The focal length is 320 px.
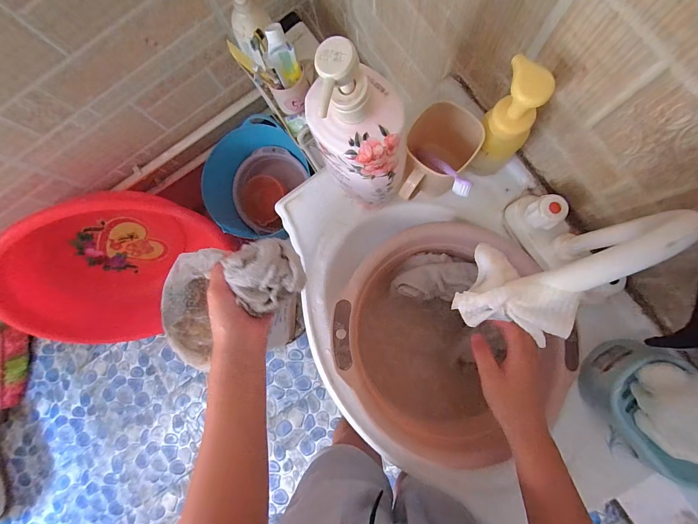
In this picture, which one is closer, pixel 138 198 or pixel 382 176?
pixel 382 176

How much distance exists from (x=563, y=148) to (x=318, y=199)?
12.96 inches

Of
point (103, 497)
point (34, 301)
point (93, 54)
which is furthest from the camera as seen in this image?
point (103, 497)

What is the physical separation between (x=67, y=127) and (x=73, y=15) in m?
0.266

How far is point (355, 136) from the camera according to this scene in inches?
11.02

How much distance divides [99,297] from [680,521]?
6.803ft

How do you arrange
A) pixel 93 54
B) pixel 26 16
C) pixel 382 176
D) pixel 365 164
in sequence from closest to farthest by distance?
pixel 365 164 < pixel 382 176 < pixel 26 16 < pixel 93 54

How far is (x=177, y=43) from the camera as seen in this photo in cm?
74.9

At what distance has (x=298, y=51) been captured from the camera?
2.441 feet

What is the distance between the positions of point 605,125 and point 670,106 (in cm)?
5.9

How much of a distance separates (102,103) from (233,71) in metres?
0.331

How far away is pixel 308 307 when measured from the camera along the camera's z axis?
19.02 inches

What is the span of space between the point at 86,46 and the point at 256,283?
69.9 centimetres

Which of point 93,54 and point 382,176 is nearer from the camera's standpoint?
point 382,176

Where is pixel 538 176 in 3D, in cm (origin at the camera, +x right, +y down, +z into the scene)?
(27.0, -12.1, 45.7)

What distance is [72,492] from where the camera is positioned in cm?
125.9

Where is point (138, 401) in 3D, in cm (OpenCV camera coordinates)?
(-85.1, 56.1, 129.6)

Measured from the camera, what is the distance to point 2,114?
669mm

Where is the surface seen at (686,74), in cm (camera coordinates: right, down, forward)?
(25.4, -14.1, 24.2)

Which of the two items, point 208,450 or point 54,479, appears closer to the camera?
point 208,450

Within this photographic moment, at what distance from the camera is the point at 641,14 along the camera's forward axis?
9.56 inches

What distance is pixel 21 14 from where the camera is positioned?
1.831 ft

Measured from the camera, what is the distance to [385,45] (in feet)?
2.071
